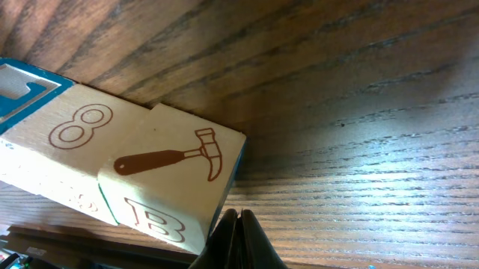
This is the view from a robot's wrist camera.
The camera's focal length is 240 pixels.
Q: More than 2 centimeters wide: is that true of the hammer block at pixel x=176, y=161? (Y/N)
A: Y
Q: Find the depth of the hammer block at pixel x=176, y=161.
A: 6.7 centimeters
